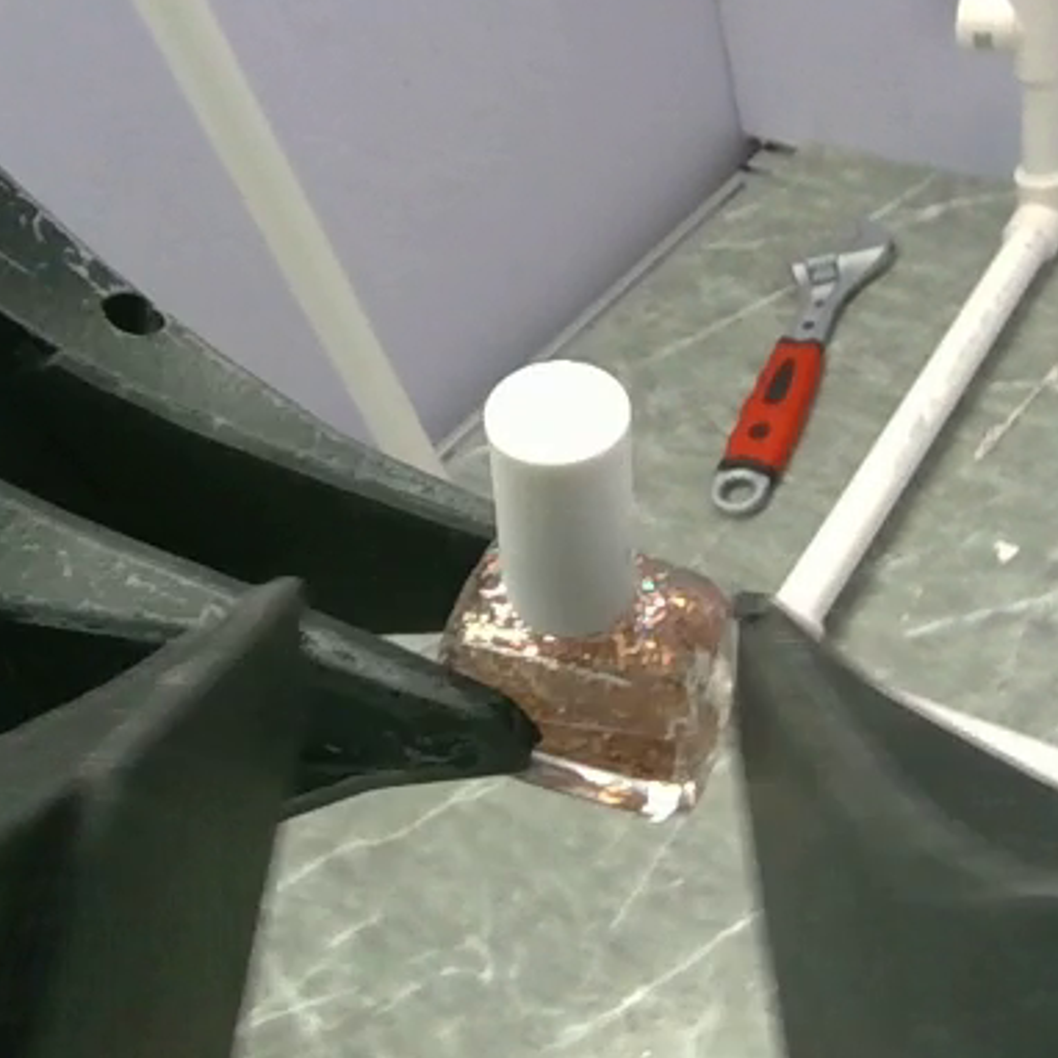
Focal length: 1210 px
Q1. 0.03 m: is the white cap at (560, 402) wider than that?
A1. No.

Q2. How much distance lies between the white cap at (560, 402) and the red-handled wrench at (837, 272), point to point? No need to be exact.
A2. About 0.67 m.

Q3. Let me know the depth of the bottle at (594, 630). No need to be exact.
A3. About 0.15 m.

